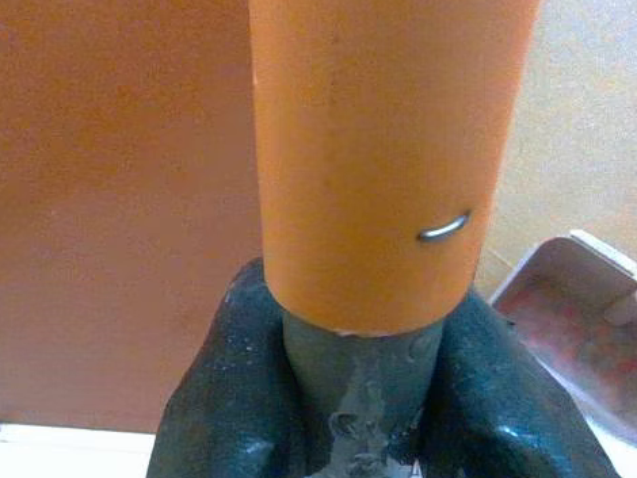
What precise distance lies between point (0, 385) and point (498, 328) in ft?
3.68

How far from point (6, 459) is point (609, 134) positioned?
0.96 metres

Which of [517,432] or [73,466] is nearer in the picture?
[517,432]

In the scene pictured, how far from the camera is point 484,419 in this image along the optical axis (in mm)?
61

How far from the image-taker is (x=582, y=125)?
0.54 metres

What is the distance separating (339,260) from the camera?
0.06 metres

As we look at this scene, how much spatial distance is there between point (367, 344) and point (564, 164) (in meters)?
0.56

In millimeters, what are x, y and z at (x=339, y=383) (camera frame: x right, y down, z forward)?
(2, 17, 65)

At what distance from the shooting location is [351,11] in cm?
5.2

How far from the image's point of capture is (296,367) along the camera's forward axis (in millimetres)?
68

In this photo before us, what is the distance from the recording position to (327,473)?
0.08m

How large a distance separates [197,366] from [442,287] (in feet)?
0.10

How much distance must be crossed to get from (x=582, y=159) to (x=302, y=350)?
22.32 inches

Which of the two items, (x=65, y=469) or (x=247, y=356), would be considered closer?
(x=247, y=356)

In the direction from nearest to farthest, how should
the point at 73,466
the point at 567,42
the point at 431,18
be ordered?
the point at 431,18
the point at 567,42
the point at 73,466

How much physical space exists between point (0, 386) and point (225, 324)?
3.618ft

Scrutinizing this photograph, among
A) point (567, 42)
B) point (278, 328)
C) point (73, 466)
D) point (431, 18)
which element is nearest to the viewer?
point (431, 18)

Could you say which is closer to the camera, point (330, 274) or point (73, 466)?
point (330, 274)

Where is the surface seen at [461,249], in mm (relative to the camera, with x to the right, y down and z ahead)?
(15, 1, 59)

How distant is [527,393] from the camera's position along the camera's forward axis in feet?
0.21

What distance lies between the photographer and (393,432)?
71 mm

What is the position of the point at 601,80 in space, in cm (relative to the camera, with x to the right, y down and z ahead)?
(25.2, -14.2, 50.7)

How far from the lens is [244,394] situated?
0.06 m
